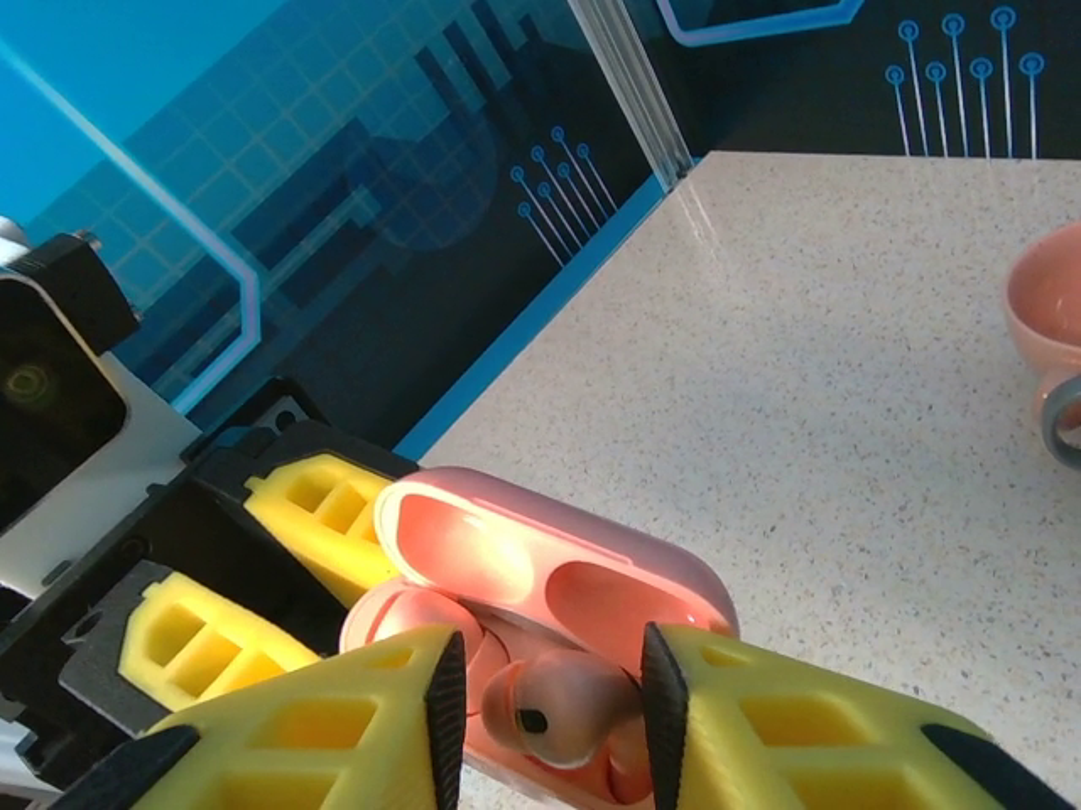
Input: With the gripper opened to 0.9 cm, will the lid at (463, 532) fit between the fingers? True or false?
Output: False.
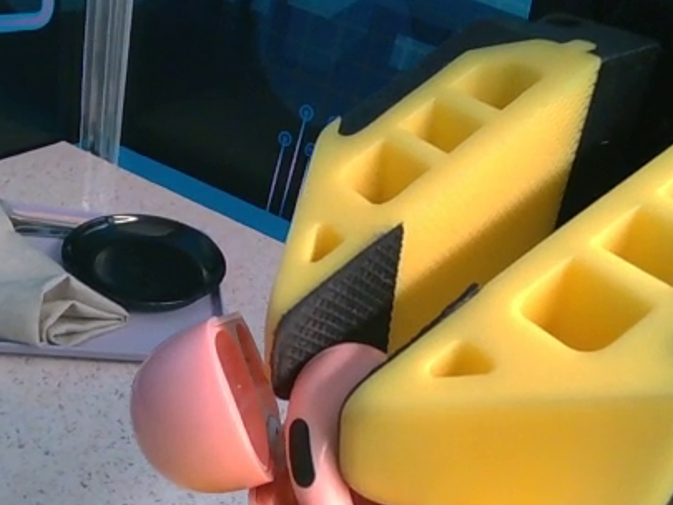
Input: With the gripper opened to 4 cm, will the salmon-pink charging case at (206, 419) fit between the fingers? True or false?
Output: True.
